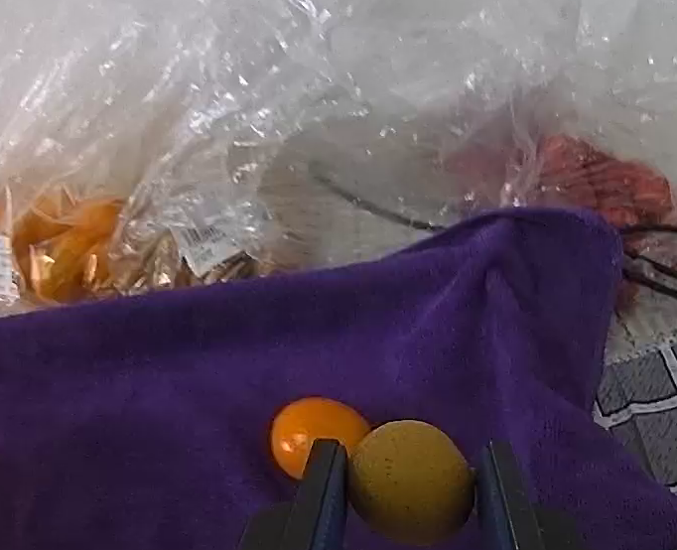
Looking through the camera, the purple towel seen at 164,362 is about 27.9 cm away.
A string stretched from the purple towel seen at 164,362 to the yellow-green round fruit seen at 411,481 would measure 19.6 cm.
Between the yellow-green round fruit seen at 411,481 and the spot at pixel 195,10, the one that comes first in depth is the yellow-green round fruit seen at 411,481.
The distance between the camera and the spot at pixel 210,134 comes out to 29.3 cm.
